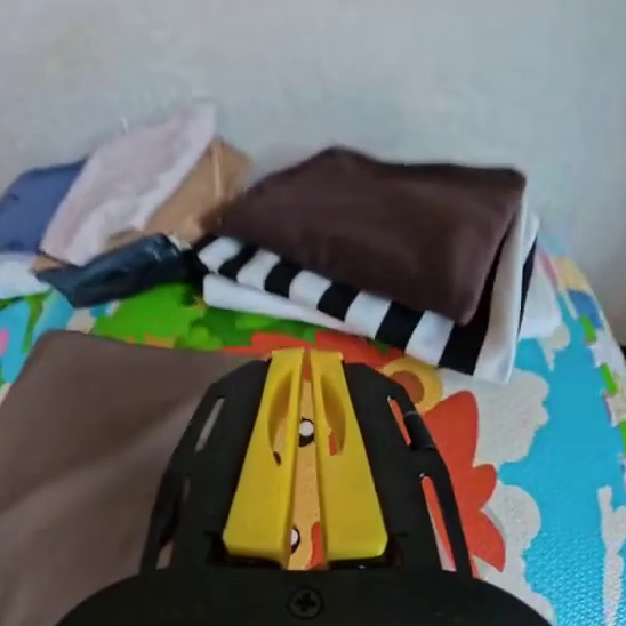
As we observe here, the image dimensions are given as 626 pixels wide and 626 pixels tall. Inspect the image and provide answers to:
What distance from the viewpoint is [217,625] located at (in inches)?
1.33

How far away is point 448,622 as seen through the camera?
3.4 cm

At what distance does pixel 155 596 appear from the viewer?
37 millimetres

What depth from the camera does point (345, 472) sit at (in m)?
0.070

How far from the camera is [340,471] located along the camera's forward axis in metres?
0.070

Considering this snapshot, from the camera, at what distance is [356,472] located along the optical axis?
0.228ft

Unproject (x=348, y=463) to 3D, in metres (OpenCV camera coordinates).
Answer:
(0.009, 0.036, 0.072)

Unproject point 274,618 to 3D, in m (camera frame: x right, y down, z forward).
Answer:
(-0.006, 0.048, 0.036)

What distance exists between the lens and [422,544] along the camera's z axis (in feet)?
0.173

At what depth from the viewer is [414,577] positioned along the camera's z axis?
0.139 feet

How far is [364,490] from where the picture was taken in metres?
0.065

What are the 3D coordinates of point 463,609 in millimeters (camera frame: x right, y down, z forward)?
(27, 49, 36)
